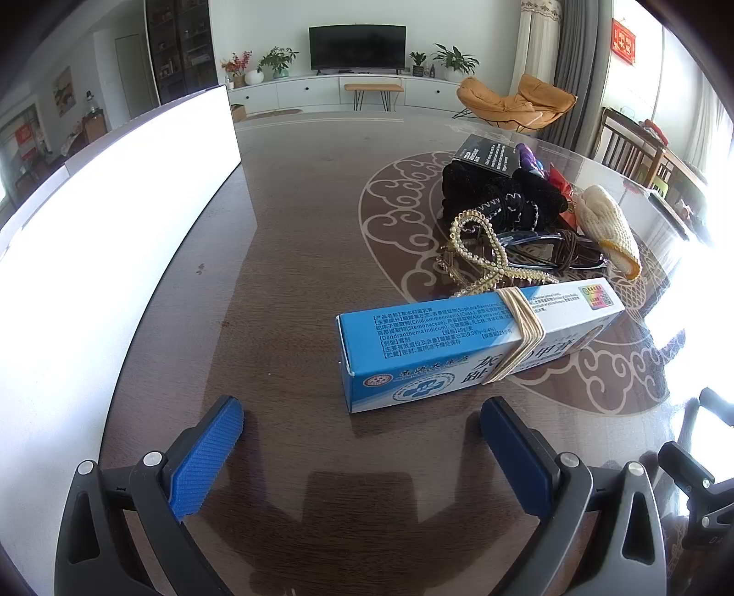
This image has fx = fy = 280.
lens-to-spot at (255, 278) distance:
16.1 centimetres.
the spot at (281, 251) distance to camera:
17.4 centimetres.
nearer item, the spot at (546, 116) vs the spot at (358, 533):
The spot at (358, 533).
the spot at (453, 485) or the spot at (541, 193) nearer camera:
The spot at (453, 485).
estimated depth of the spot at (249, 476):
9.7 centimetres.
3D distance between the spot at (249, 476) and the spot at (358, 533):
4.9 centimetres.
